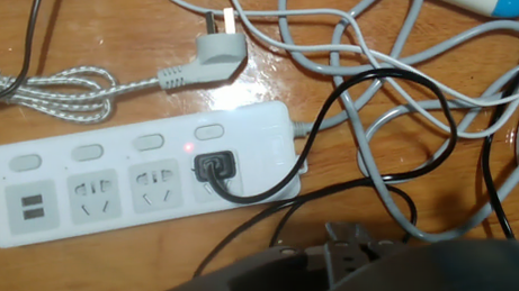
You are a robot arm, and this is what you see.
Operator: In pixel coordinates where y counts downward from the top row, which of the socket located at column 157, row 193 or the white plug has the larger y value?
[A] the socket [B] the white plug
Robot: A
Operator: Using top-left origin pixel coordinates, which of the white plug or the socket has the maximum vertical coordinate?
[A] the socket [B] the white plug
Robot: A
Operator: If the socket were knocked straight sideways toward the farther of the photo's left and right edges, which edge would it head for, right or left?
[A] right [B] left
Robot: A
Operator: If the socket were pushed a little toward the left edge of the frame, would it get farther from the centre?
[A] yes [B] no
Robot: A
